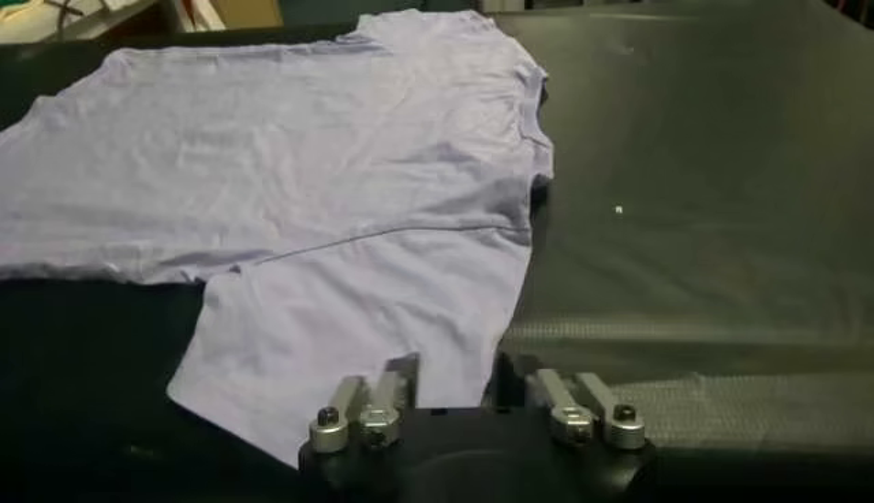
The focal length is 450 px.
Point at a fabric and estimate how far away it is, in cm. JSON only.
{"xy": [307, 175], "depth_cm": 36.4}
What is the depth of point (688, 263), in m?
0.276
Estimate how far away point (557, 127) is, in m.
0.386
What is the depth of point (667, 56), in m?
0.458
